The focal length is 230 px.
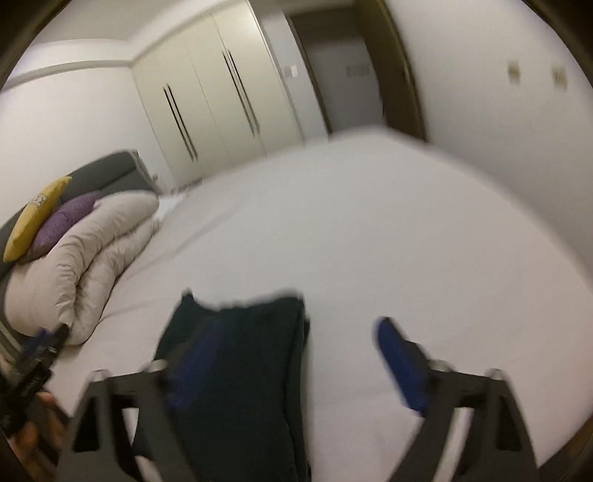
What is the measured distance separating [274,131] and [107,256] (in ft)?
7.290

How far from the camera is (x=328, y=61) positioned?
2419mm

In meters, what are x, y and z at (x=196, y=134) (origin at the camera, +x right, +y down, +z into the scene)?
(-1.235, -1.434, 2.198)

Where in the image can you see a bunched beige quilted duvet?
(85, 252)

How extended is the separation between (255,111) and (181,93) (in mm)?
978

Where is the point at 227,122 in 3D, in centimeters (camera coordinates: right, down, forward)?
(-82.5, -150.4, 214.9)

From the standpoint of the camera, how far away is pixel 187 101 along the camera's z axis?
193.8 centimetres

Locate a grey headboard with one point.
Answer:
[108,171]

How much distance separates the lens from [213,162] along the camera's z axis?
242.9cm

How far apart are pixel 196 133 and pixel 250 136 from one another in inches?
26.63

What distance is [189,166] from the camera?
2.423m

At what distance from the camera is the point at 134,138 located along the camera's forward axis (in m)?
1.830

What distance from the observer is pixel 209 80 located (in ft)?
5.961

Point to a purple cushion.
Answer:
(63, 223)

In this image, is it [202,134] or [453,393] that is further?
[202,134]

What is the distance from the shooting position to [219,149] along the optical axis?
2.337 metres

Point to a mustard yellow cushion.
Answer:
(33, 223)

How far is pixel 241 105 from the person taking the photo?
203.9 centimetres

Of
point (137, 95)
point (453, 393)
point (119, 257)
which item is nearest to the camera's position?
point (453, 393)

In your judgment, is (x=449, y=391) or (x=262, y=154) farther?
(x=262, y=154)

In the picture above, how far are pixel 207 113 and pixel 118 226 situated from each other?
6.938ft
